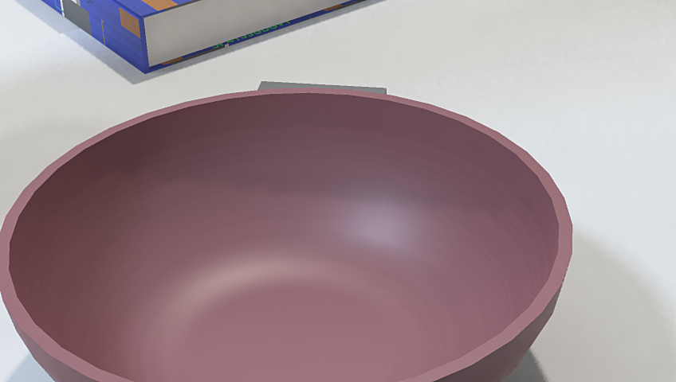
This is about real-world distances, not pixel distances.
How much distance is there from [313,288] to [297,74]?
12.8 centimetres

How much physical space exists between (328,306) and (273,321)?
1.5 centimetres

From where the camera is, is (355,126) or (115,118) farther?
(115,118)

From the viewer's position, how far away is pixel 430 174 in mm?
344

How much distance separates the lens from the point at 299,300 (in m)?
0.335

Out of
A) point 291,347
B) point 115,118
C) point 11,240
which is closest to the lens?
point 11,240

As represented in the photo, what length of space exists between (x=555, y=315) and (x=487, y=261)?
2.4 cm

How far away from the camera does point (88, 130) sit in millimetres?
421

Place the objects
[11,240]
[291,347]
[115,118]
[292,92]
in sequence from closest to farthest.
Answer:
[11,240], [291,347], [292,92], [115,118]

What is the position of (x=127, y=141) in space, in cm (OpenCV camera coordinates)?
(-5.4, -1.3, 33.9)

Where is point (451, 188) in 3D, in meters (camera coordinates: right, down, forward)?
(0.029, -0.001, 0.340)

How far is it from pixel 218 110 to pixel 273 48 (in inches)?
4.78

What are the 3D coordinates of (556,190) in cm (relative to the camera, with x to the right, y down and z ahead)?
(5.0, 0.0, 30.7)

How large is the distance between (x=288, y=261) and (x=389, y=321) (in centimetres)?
3.6

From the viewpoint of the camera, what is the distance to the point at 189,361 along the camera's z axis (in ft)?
1.037

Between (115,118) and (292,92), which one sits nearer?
(292,92)

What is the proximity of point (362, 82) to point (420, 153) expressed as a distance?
10.3 centimetres

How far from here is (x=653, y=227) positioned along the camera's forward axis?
14.42 inches

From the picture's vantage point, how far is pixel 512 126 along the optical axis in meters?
0.416

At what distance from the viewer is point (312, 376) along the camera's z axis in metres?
0.310

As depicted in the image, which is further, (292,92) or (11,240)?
(292,92)

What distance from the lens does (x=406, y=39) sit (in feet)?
1.545

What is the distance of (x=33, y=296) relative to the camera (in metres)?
0.299
